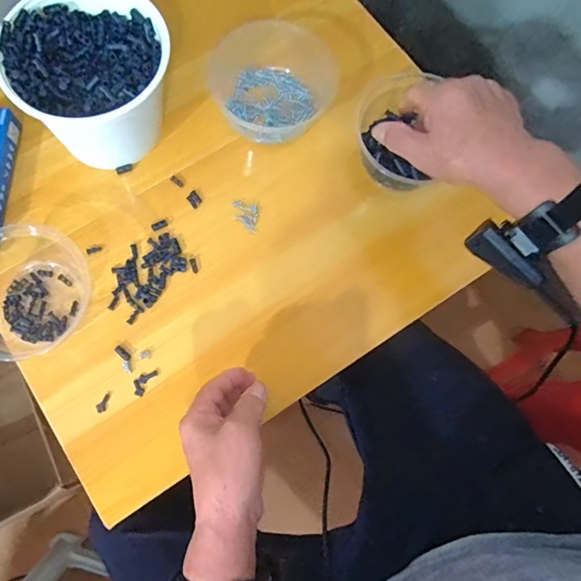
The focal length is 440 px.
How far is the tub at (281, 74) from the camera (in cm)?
50.3
